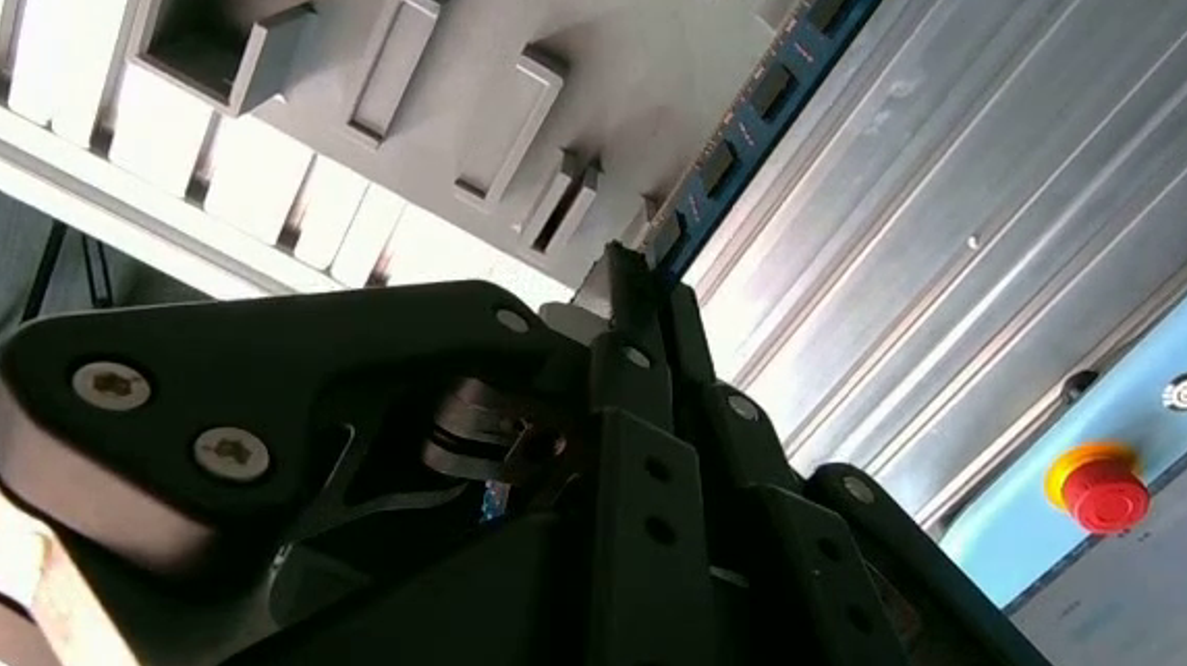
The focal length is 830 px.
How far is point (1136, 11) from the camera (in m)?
0.279
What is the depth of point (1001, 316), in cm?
34.0
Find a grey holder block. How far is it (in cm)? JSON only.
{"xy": [231, 79], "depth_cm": 28.0}
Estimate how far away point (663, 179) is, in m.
0.313
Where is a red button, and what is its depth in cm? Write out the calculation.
Pixel: (1107, 496)
Endpoints: (1088, 463), (1122, 530)
Size in pixels = √((1122 − 1088)² + (530 − 463)²) = 75 px
Physical size ≈ 2.9 cm
Depth = focal length × physical size ÷ size in pixels = 830 × 2.9 ÷ 75 = 32.1 cm
